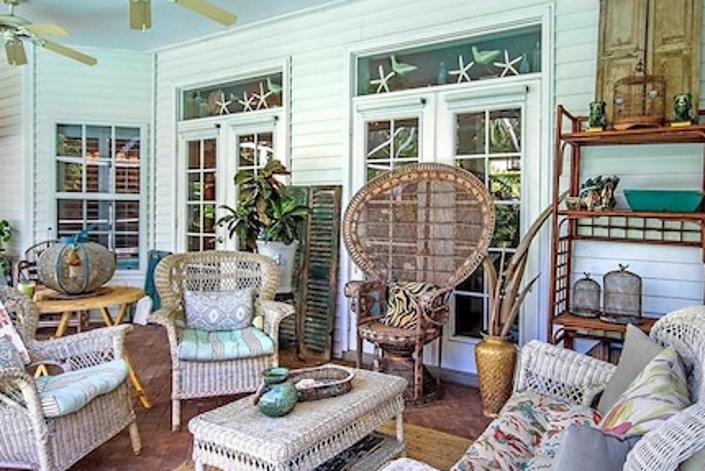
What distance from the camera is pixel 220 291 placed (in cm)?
378

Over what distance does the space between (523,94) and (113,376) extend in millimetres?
3076

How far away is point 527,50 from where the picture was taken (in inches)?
151

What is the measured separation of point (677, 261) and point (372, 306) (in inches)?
81.4

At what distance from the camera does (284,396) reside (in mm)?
2081

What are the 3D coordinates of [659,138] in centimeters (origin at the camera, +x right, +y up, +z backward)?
(177, 56, -298)

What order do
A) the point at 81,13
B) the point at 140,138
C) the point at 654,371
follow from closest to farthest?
the point at 654,371 → the point at 81,13 → the point at 140,138

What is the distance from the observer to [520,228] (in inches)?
150

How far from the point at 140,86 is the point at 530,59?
4.37 metres

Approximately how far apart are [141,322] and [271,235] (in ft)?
7.69

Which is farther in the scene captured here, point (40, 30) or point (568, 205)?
point (40, 30)

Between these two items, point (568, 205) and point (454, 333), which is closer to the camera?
point (568, 205)

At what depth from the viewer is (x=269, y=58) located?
17.1ft

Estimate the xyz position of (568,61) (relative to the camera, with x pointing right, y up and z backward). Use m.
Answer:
(1.45, 1.17, -3.53)

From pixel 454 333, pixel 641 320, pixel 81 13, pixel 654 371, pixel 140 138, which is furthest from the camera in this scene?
pixel 140 138

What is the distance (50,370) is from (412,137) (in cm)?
336

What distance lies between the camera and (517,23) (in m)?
3.78

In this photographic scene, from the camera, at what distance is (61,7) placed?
4980 mm

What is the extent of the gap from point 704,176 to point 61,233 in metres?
6.23

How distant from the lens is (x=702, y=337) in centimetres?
159

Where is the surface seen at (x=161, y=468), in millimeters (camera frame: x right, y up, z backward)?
(-916, -1130, -2704)

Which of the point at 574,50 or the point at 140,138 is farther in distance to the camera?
the point at 140,138

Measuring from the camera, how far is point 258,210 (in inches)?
176
